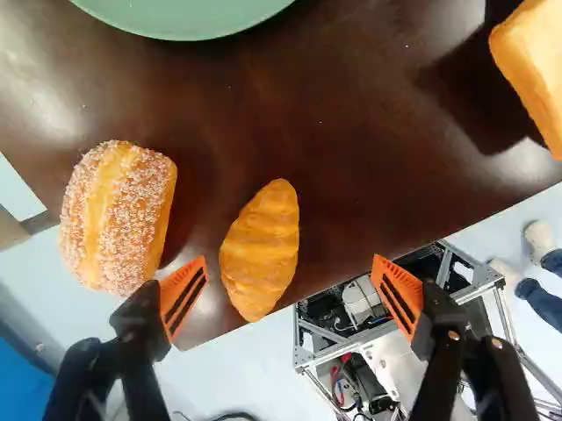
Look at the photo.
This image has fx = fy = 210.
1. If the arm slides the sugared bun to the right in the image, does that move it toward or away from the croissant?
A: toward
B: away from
A
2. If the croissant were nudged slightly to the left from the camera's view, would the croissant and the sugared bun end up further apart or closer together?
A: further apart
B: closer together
B
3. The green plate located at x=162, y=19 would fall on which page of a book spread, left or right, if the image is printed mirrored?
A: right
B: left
A
